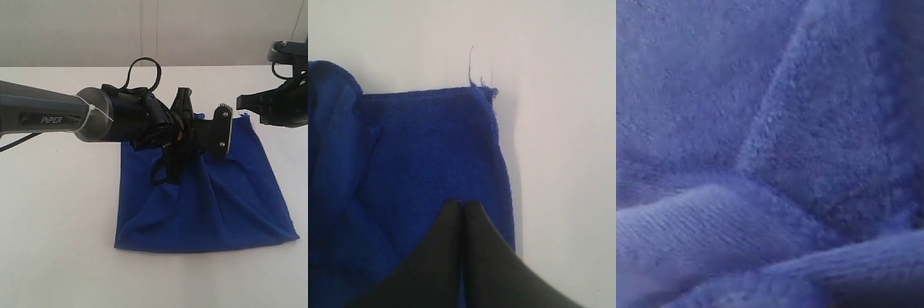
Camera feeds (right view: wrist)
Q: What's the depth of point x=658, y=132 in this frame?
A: 17.3 centimetres
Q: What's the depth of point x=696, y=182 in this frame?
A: 16.0 centimetres
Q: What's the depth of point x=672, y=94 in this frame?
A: 16.9 centimetres
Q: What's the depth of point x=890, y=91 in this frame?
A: 12.6 centimetres
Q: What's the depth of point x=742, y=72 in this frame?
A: 15.4 centimetres
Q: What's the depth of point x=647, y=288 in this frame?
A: 15.9 centimetres
